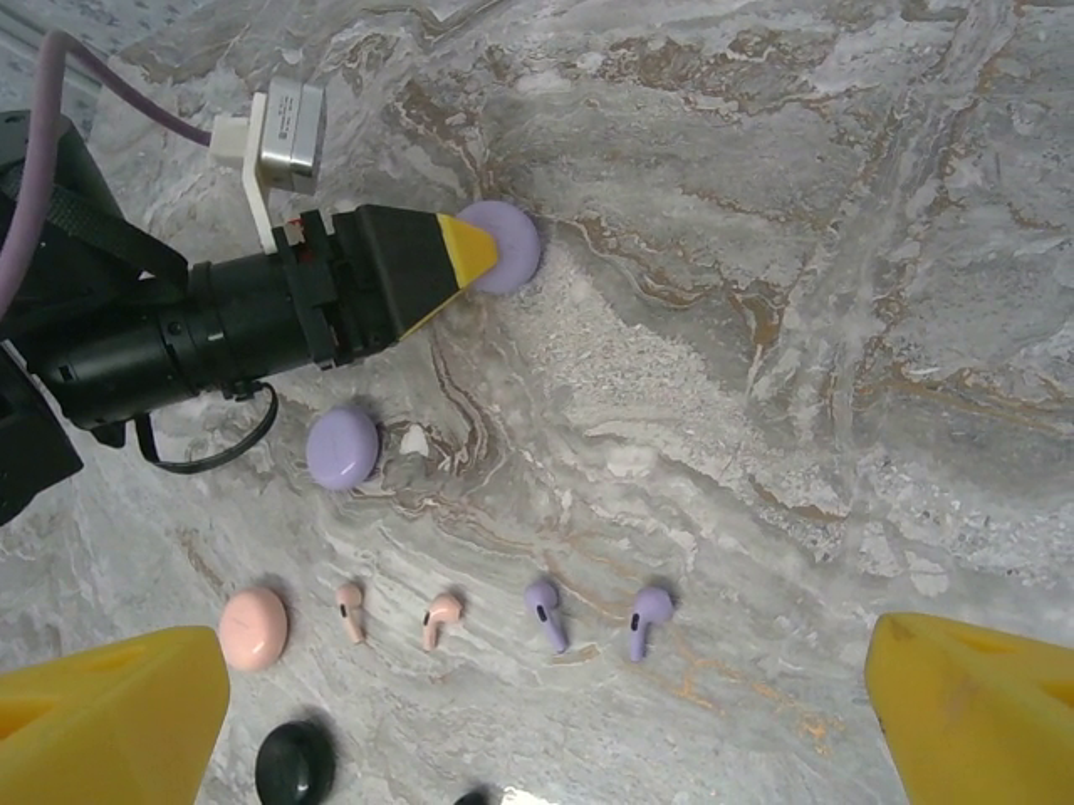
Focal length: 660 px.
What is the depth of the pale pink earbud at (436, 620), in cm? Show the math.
True size ≈ 2.5 cm
Edge pixels: (423, 635), (456, 598)
Apparent size = √((456 − 423)² + (635 − 598)²) = 50 px
Distance from the camera = focal length × true size ÷ apparent size = 660 × 2.5 ÷ 50 = 33.0 cm
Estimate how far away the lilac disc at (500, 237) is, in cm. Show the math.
True size ≈ 4.8 cm
Edge pixels: (492, 202), (512, 290)
Apparent size = √((512 − 492)² + (290 − 202)²) = 90 px
Distance from the camera = focal length × true size ÷ apparent size = 660 × 4.8 ÷ 90 = 35.2 cm
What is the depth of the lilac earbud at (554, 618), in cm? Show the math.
True size ≈ 2.9 cm
Edge pixels: (533, 584), (566, 637)
Apparent size = √((566 − 533)² + (637 − 584)²) = 62 px
Distance from the camera = focal length × true size ÷ apparent size = 660 × 2.9 ÷ 62 = 30.9 cm
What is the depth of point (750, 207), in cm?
29.8
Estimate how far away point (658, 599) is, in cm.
27.5
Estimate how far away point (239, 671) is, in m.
0.41
